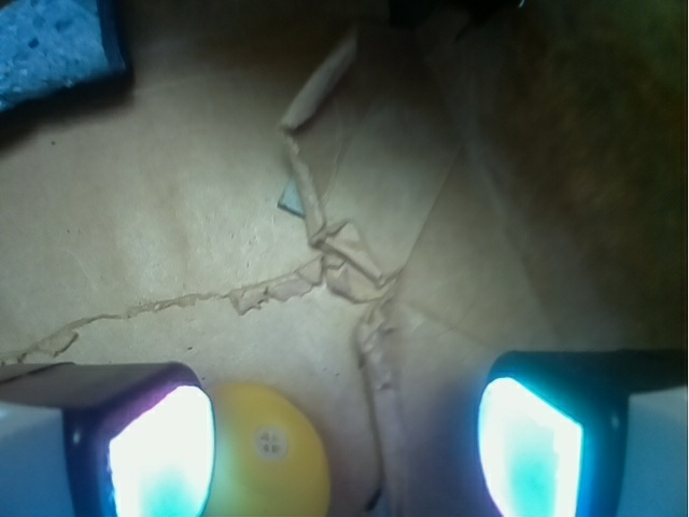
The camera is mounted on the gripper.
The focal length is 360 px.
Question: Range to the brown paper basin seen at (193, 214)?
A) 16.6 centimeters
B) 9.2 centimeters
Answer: B) 9.2 centimeters

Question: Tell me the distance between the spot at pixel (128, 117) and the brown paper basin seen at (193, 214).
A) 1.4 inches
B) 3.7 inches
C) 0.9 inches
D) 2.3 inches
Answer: A) 1.4 inches

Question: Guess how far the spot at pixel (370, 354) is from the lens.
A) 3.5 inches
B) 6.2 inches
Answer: A) 3.5 inches

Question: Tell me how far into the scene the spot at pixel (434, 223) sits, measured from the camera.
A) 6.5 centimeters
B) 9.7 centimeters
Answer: B) 9.7 centimeters

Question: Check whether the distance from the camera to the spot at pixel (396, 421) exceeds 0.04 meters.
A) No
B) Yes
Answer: B) Yes

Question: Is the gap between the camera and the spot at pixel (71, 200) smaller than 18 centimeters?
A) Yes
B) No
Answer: A) Yes

